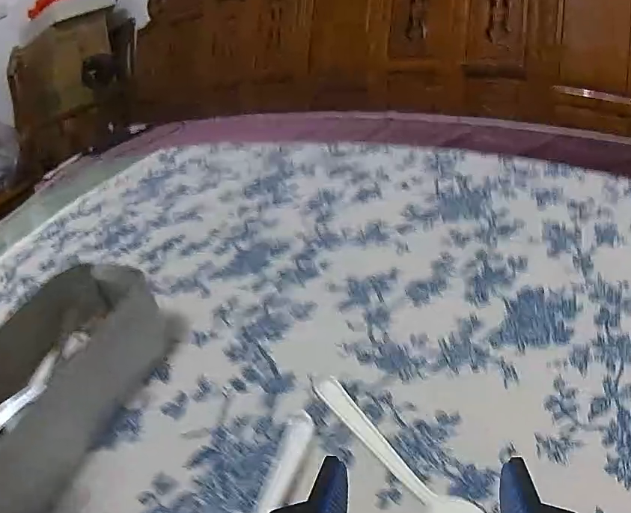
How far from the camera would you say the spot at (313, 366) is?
26.2 cm
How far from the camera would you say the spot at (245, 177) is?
57.8 cm
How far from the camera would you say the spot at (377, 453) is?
20.0 cm
